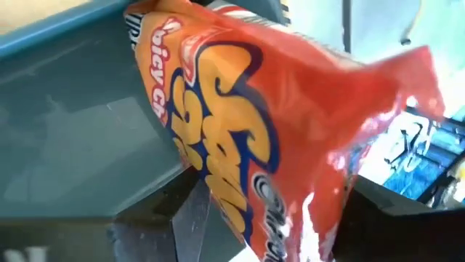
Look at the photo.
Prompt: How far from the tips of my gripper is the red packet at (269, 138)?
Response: ~4.8 centimetres

